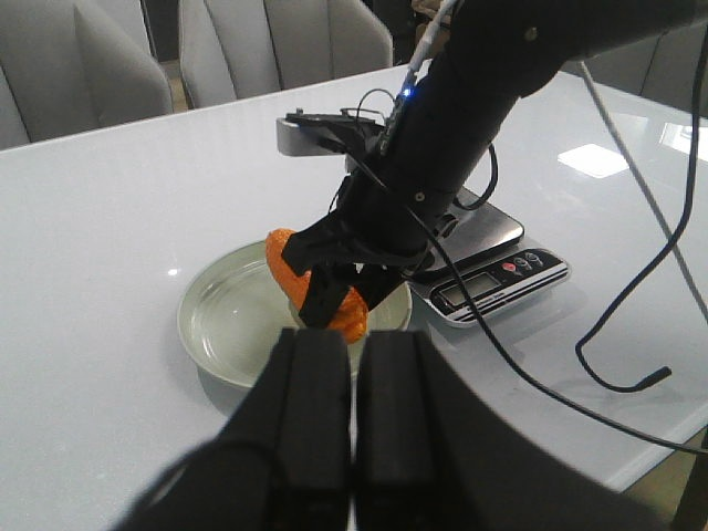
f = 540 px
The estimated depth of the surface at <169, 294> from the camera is 51.7 cm.
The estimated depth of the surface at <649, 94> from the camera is 113.6 cm.
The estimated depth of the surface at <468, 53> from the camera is 28.6 cm.
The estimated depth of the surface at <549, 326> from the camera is 47.6 cm.
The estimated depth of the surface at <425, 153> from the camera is 32.0 cm.
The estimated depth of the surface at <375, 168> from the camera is 33.9 cm.
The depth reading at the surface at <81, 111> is 104.3 cm.
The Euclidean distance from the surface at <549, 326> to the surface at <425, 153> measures 23.9 cm.
